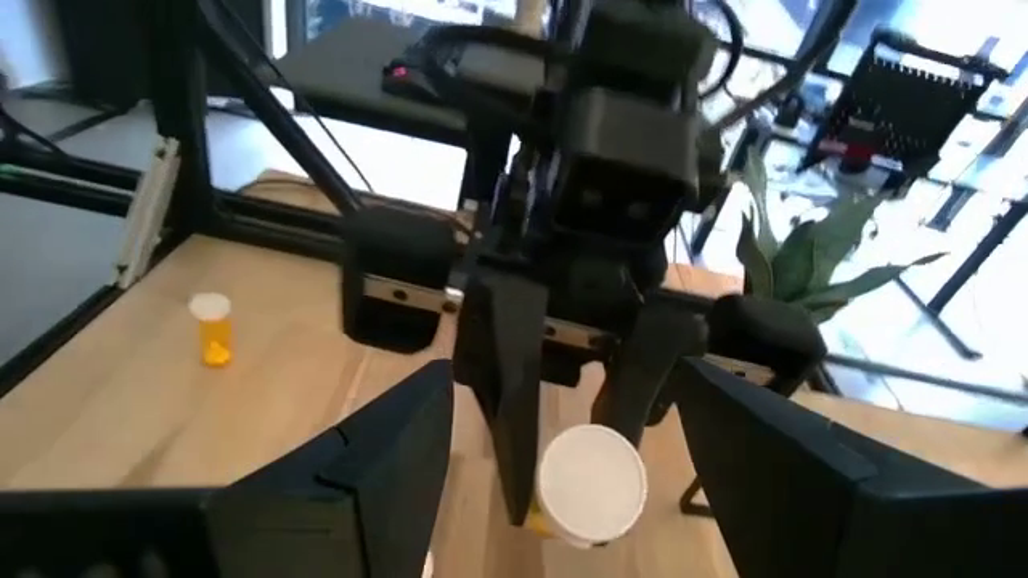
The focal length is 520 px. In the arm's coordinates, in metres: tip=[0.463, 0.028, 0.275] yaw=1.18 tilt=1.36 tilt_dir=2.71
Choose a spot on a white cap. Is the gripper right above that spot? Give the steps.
White cap: at (590, 484)
Going straight down, the gripper lands at: (536, 477)
Error right in the image ~ 0.014 m
Error up in the image ~ -0.001 m
Image right, in the arm's axes = (cos(yaw), sin(yaw)) = (cos(1.18), sin(1.18)) = (0.381, 0.925)
Image up, in the arm's axes = (-sin(yaw), cos(yaw)) = (-0.925, 0.381)
Move = error right * image right + error up * image up = 0.014 * (0.381, 0.925) + (-0.001) * (-0.925, 0.381) = (0.006, 0.013) m
Target = tip + move = (0.463, 0.028) + (0.006, 0.013) = (0.469, 0.041) m
Distance to move = sqrt(0.006**2 + 0.013**2) = 0.014 m
Lined up (within 0.02 m)? 0.014 < 0.02, so yes
